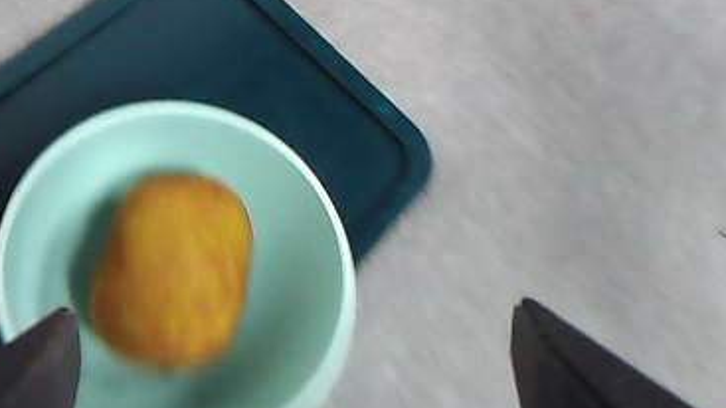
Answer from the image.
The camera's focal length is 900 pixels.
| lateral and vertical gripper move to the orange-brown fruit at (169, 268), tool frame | 46 millimetres left, 86 millimetres down. |
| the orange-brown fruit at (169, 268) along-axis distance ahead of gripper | 165 millimetres. |
